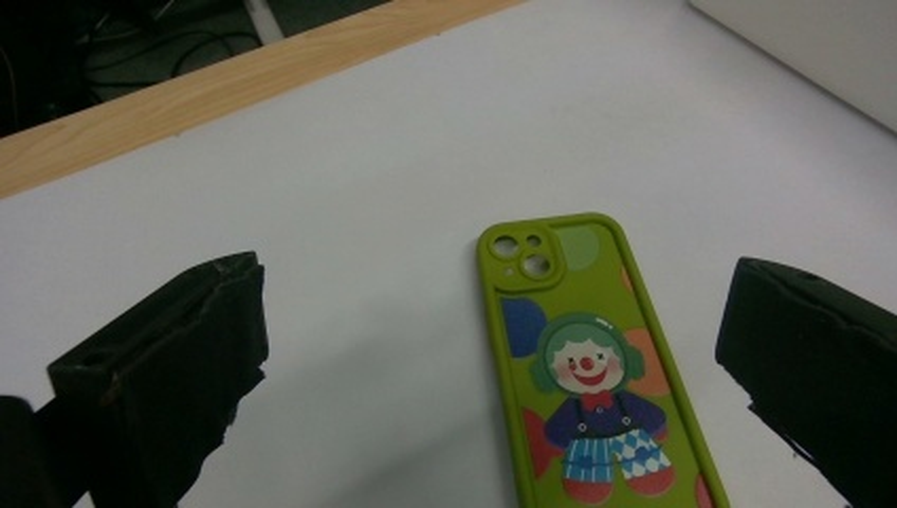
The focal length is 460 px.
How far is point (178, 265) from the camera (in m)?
0.249
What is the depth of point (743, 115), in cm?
28.5
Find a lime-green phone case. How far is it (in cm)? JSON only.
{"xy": [608, 449], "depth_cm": 17.9}
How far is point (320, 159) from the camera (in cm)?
28.5
